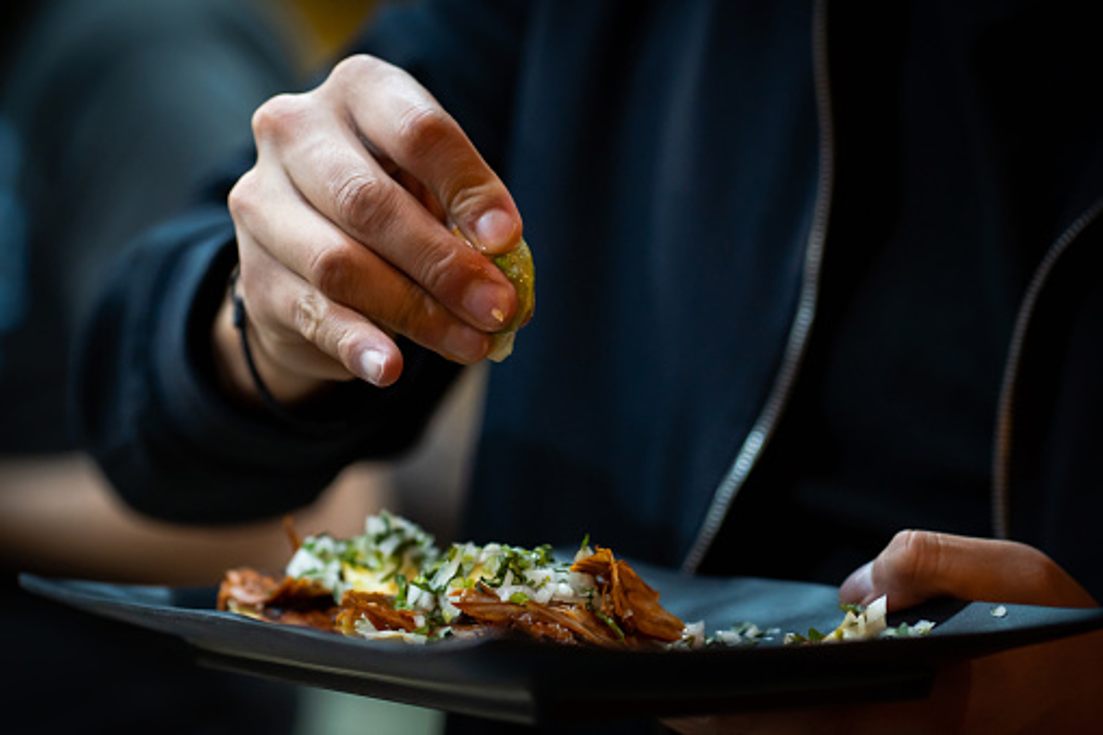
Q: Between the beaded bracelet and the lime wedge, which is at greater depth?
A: the beaded bracelet
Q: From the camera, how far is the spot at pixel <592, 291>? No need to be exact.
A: 27 inches
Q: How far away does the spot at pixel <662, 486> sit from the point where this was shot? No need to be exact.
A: 26 inches
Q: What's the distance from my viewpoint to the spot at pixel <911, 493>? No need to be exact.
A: 23 inches
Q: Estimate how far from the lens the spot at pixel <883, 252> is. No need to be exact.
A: 24 inches
